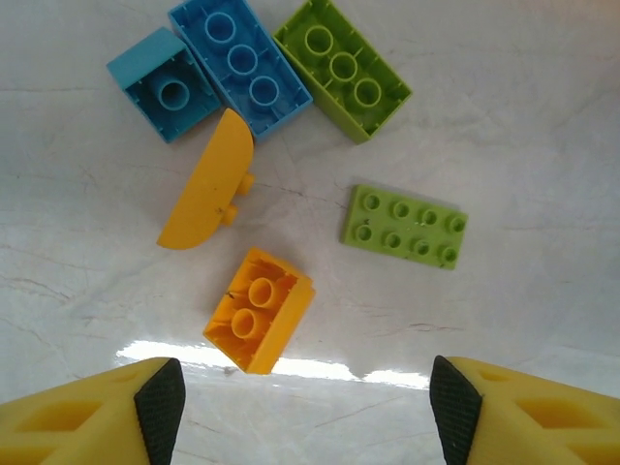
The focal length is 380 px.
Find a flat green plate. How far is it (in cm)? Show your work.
Location: (404, 226)
Edges: (345, 212), (462, 240)
Apparent size = sqrt((462 - 345)^2 + (240 - 212)^2) = 120 px
True size: about 6.6 cm
Depth = focal length * true size / apparent size = 380 * 6.6 / 120 = 20.9 cm
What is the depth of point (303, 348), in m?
0.201
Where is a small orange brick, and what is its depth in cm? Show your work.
Location: (260, 310)
Edges: (232, 360), (286, 264)
Apparent size = sqrt((286 - 232)^2 + (360 - 264)^2) = 110 px
True size: about 4.8 cm
Depth = focal length * true size / apparent size = 380 * 4.8 / 110 = 16.6 cm
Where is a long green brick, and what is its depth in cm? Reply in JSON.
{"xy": [341, 68], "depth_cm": 17.9}
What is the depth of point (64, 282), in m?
0.178
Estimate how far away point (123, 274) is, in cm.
18.3
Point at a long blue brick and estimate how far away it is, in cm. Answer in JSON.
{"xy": [239, 66], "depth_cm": 16.9}
